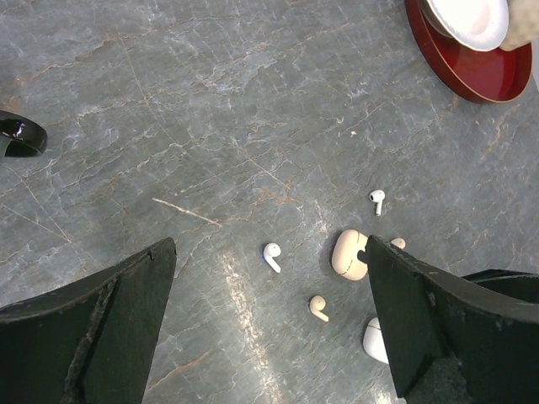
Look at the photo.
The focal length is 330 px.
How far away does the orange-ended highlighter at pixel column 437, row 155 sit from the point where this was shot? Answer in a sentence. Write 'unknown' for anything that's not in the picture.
unknown

Compute the lateral displacement of the beige earbud at pixel column 317, row 306 from the center of the fingertips. Tell me briefly. Write 'unknown' for anything that's not in the picture.
Close to 4.7 centimetres right.

At which pixel can you see a beige case, and how far away, in centimetres? Write 'unknown' for anything that's not in the picture.
column 349, row 253, 36.0 centimetres

Point to a white earbud, then give the depth in centimetres. Write 'unknown' for anything that's not in the picture.
column 271, row 255, 33.6 centimetres

